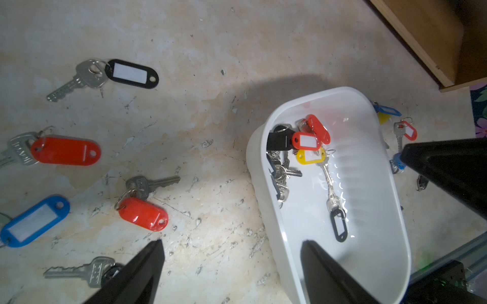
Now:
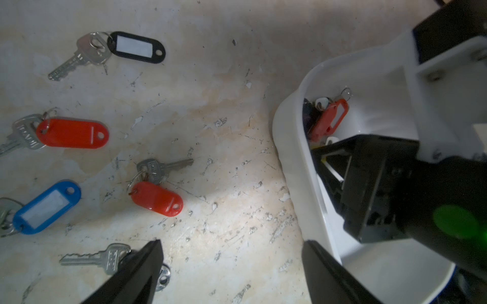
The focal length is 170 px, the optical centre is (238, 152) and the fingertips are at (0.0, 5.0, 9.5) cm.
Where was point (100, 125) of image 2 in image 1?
[93, 143]
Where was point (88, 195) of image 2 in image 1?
[76, 210]
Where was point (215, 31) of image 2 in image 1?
[206, 61]
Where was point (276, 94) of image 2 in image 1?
[259, 120]
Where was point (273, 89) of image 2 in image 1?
[256, 115]
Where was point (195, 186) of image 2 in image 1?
[180, 202]
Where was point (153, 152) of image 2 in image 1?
[142, 169]
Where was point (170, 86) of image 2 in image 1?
[161, 110]
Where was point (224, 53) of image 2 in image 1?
[213, 81]
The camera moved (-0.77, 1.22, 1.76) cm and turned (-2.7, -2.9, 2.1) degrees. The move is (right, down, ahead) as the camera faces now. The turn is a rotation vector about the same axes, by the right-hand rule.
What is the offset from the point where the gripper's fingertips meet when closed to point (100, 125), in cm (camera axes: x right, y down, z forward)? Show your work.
In image 1: (93, 143)
Lens distortion: small
Corrected for the turn = (93, 143) rotated by (2.7, 2.9, -2.1) degrees = (107, 140)
Shift in y = 140 - 125 = 15 px
Pixels from centre = 140 - 152 = -12 px
Depth = (focal length * move down - pixels from centre * move ahead) / shift = (170 * 1.22 - (-12) * 1.76) / 15 = (207.4 - (-21.12)) / 15 = 228.52 / 15 = 15.2 cm
Right of the camera = (x - centre x) * depth / focal length = (100 - 238) * 15.2 / 170 = -12.3 cm
Down from the camera = (y - centre y) * depth / focal length = (125 - 152) * 15.2 / 170 = -2.4 cm
Offset = (right, down, depth) - fingertips = (-12.3, -2.4, 15.2) - (0.0, 5.0, 9.5) = (-12.3, -7.4, 5.7) cm
Between the fingers? no
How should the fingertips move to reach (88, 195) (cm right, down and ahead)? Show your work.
In image 1: (76, 210)
Lens distortion: small
Corrected for the turn = (76, 210) rotated by (2.7, 2.9, -2.1) degrees = (96, 204)
Shift in y = 204 - 195 = 9 px, too small to triangulate
Depth ≈ 14.8 cm
Right of the camera = (x - centre x) * depth / focal length = (88 - 238) * 14.8 / 170 = -13.1 cm
Down from the camera = (y - centre y) * depth / focal length = (195 - 152) * 14.8 / 170 = 3.7 cm
Offset = (right, down, depth) - fingertips = (-13.1, 3.7, 14.8) - (0.0, 5.0, 9.5) = (-13.1, -1.3, 5.3) cm
Between the fingers? no
